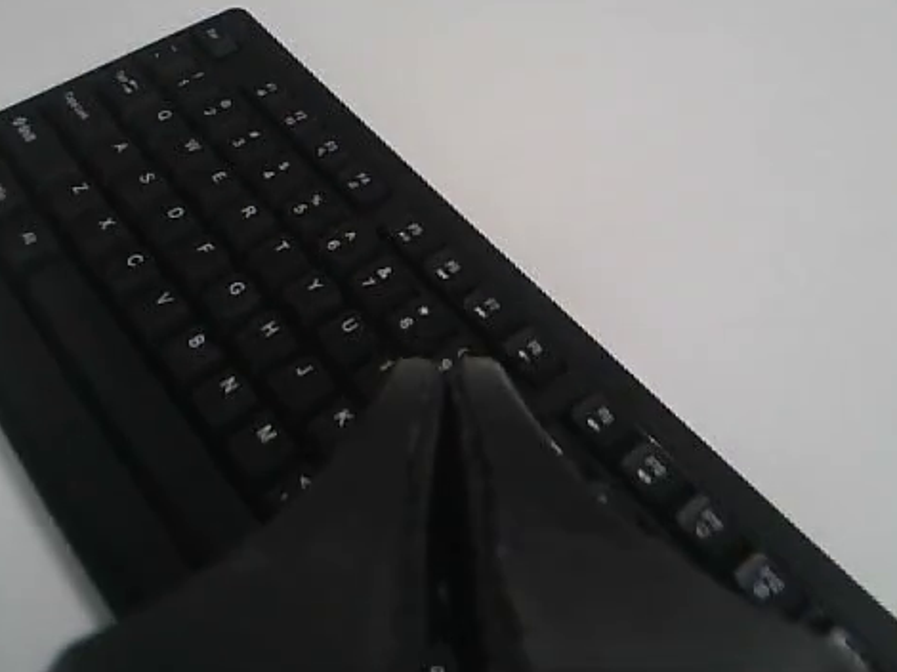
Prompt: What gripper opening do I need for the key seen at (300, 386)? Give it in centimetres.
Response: Around 1.6 centimetres.

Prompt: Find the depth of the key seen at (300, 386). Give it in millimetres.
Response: Around 264 millimetres.

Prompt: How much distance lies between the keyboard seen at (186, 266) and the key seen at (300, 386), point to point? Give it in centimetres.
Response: Around 5.7 centimetres.

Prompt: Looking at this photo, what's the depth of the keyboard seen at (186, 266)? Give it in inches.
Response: Around 11.4 inches.

